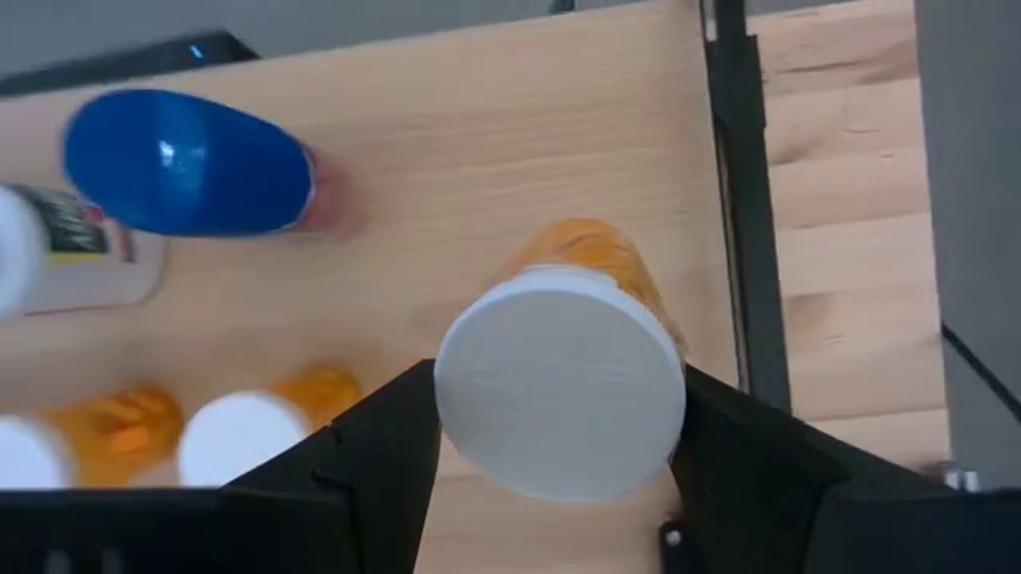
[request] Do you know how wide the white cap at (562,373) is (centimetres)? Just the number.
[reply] 4.1
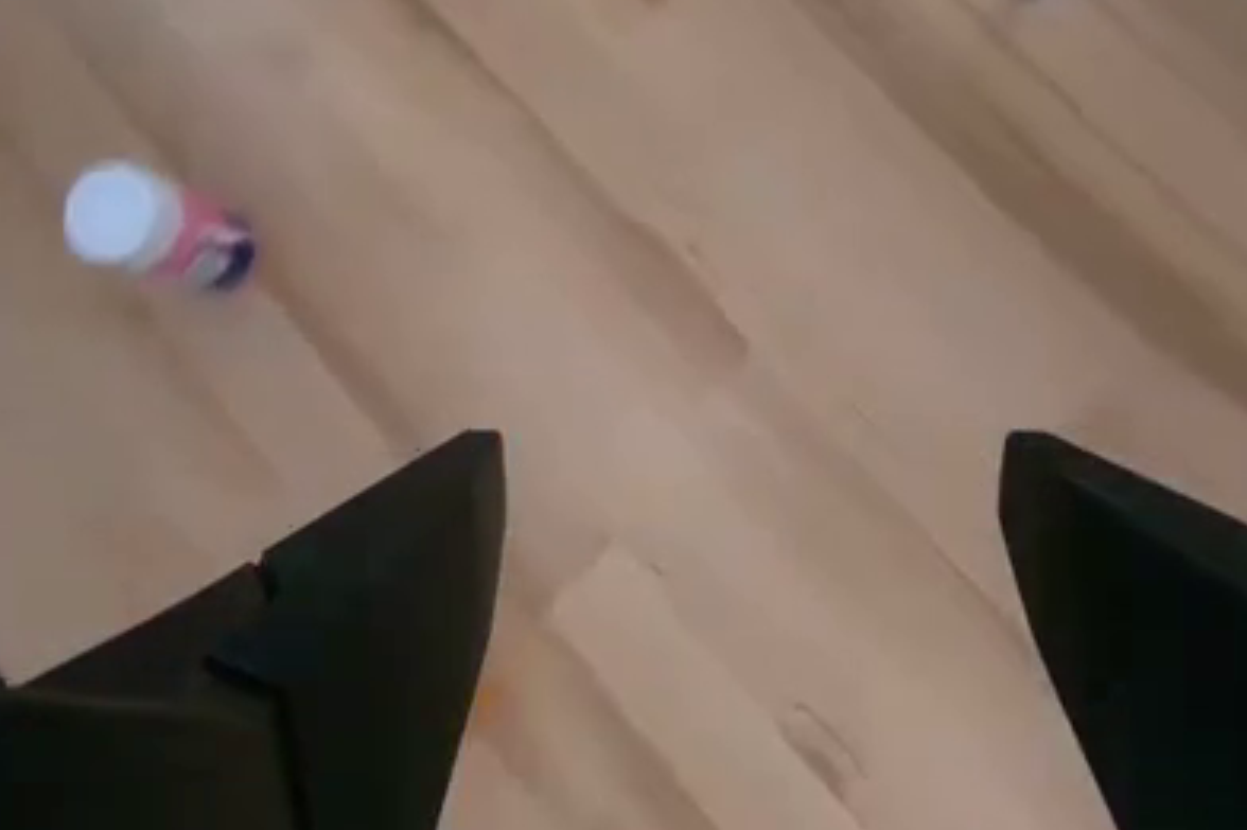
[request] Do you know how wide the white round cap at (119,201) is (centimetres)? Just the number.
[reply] 4.0
